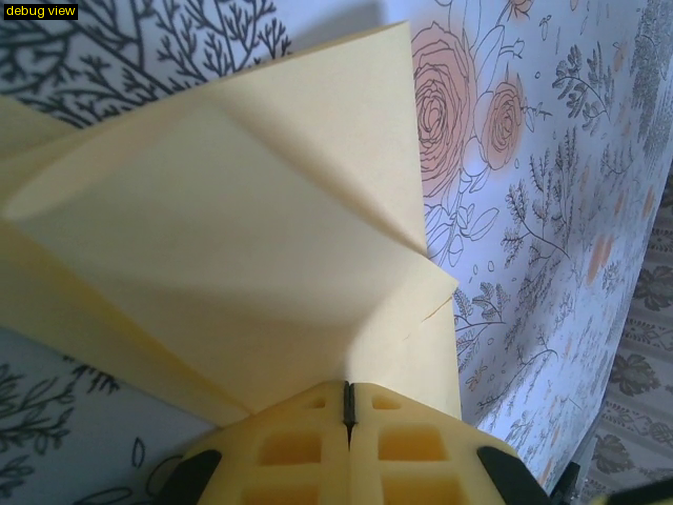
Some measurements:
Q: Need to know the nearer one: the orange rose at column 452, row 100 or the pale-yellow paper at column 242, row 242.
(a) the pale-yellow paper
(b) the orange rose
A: a
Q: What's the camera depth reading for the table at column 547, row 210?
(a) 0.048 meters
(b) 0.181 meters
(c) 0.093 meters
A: b
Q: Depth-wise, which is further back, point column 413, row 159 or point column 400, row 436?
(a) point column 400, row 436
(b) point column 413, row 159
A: b
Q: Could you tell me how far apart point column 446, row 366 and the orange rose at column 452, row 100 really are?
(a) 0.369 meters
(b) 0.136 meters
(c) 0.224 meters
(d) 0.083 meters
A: d
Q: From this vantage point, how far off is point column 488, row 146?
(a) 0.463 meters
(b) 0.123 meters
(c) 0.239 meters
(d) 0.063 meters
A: b
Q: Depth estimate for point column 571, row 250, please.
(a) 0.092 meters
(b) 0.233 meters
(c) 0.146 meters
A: b
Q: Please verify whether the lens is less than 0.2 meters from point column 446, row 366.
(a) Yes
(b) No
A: a
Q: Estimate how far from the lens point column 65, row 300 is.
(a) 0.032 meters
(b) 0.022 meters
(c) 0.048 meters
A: c
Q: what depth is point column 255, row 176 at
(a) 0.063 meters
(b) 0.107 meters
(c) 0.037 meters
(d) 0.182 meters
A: a
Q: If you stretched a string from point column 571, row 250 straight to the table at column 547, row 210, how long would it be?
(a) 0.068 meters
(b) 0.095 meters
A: a
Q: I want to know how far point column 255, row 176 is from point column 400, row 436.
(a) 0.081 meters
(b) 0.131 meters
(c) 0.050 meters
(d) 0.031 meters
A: c
